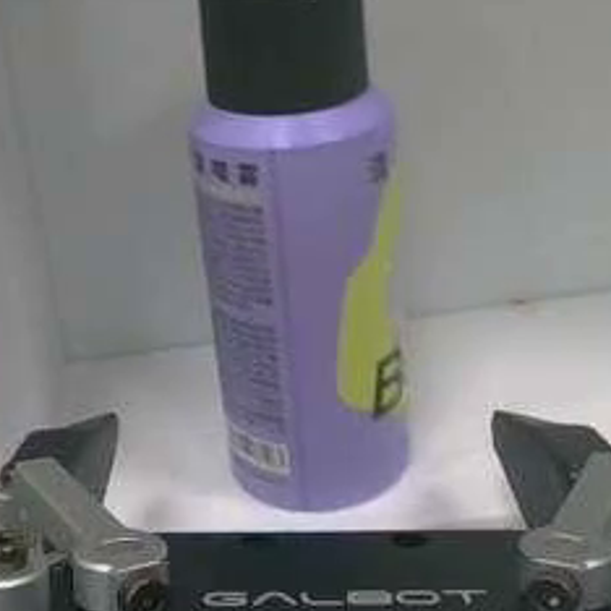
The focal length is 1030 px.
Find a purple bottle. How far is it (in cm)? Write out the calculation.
Pixel: (291, 139)
Endpoints: (203, 237), (398, 223)
Apparent size = √((398 - 203)² + (237 - 223)²) = 196 px
Real size ≈ 4.2 cm
Depth = focal length · real size / apparent size = 1030 · 4.2 / 196 = 22.1 cm
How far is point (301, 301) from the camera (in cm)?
21.6
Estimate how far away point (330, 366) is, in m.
0.221
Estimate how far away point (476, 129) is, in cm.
29.5
